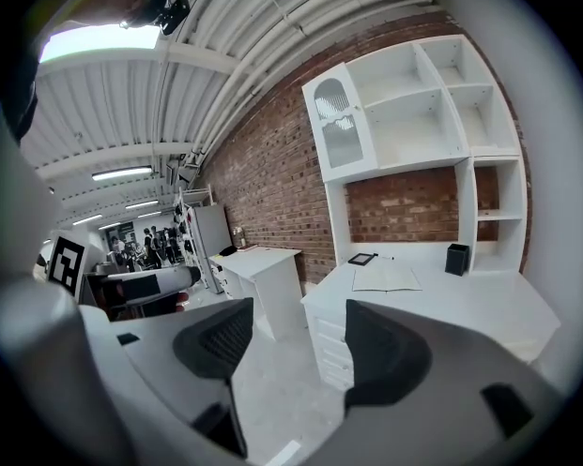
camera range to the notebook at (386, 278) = 0.59m
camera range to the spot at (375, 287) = 0.55m
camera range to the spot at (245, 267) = 1.23m
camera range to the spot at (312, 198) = 1.21m
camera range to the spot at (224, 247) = 2.41m
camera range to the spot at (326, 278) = 0.74m
